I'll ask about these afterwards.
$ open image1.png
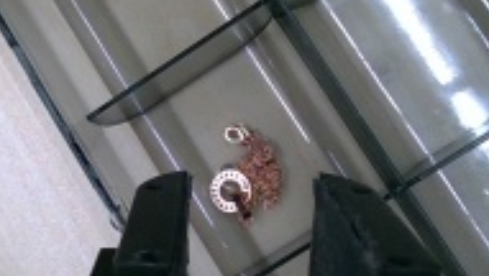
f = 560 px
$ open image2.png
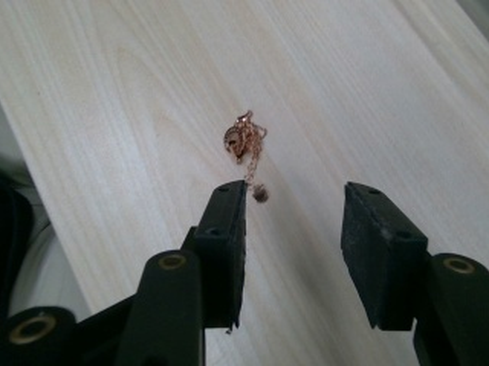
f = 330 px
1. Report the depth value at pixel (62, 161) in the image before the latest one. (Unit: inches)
6.8 in
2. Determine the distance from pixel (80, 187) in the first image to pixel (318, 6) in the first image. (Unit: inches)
3.6 in
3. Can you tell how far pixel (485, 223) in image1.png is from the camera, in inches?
6.3 in
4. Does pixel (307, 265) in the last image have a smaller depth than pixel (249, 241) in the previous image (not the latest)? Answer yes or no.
Yes
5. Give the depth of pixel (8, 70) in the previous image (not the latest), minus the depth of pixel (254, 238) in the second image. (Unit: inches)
1.2 in
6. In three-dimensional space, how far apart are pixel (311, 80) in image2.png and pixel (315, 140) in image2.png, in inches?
1.2 in
